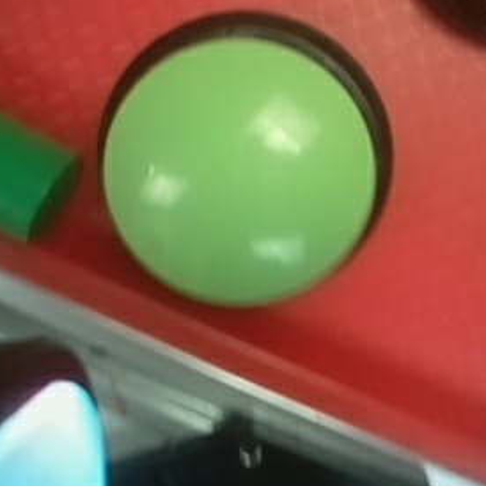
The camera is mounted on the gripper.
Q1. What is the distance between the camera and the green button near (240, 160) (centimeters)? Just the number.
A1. 14.6

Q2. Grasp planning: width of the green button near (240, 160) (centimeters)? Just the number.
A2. 6.9

